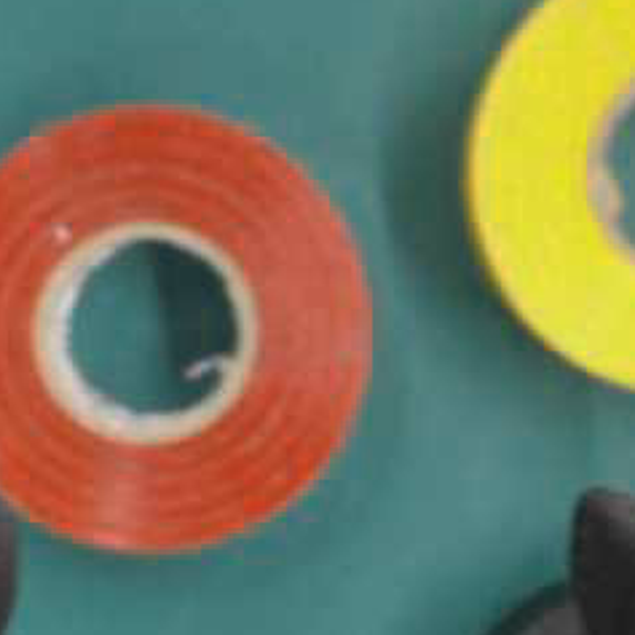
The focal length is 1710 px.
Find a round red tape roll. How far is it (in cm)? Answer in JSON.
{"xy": [116, 478], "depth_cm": 28.7}
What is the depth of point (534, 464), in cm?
30.4
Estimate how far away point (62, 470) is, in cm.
28.7
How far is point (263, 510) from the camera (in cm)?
28.8
